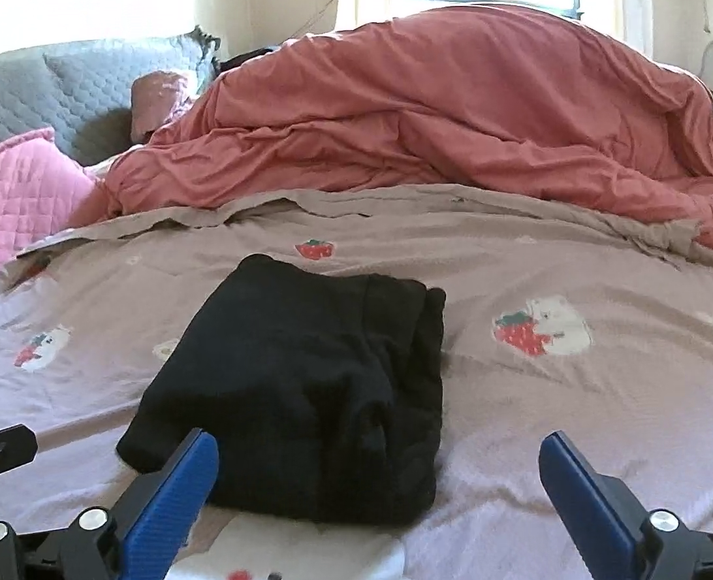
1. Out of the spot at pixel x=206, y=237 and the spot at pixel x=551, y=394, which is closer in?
the spot at pixel x=551, y=394
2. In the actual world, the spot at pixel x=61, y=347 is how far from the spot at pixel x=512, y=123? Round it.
~76 cm
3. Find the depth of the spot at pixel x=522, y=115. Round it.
~61 cm
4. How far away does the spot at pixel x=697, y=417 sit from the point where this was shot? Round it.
~22 cm
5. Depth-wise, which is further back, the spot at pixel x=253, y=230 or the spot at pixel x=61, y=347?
the spot at pixel x=253, y=230
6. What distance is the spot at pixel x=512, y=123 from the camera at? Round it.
~61 cm
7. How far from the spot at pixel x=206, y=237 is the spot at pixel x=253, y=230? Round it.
~9 cm
